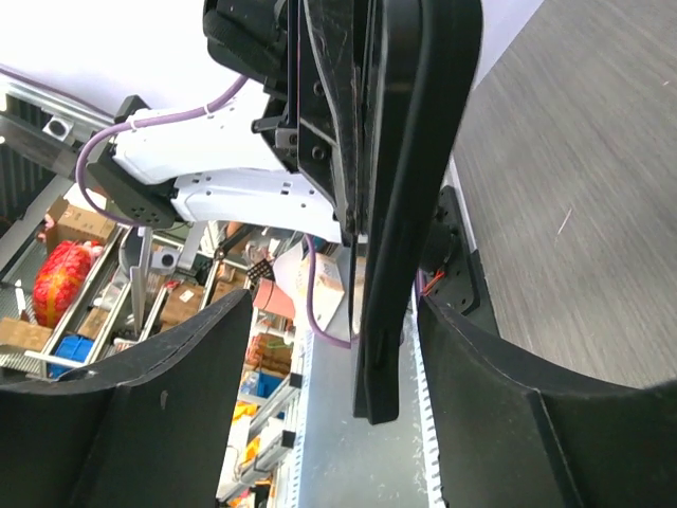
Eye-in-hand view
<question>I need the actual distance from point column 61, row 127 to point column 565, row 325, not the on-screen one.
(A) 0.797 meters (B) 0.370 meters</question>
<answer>A</answer>
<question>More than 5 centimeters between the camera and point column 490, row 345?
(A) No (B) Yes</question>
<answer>B</answer>
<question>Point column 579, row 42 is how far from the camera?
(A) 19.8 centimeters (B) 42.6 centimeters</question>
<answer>B</answer>
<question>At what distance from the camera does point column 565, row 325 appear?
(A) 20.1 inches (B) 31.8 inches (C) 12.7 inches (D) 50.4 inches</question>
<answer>C</answer>
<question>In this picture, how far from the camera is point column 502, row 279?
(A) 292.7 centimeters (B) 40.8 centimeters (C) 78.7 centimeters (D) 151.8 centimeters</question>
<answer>B</answer>
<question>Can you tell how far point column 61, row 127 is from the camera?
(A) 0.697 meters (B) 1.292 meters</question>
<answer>A</answer>
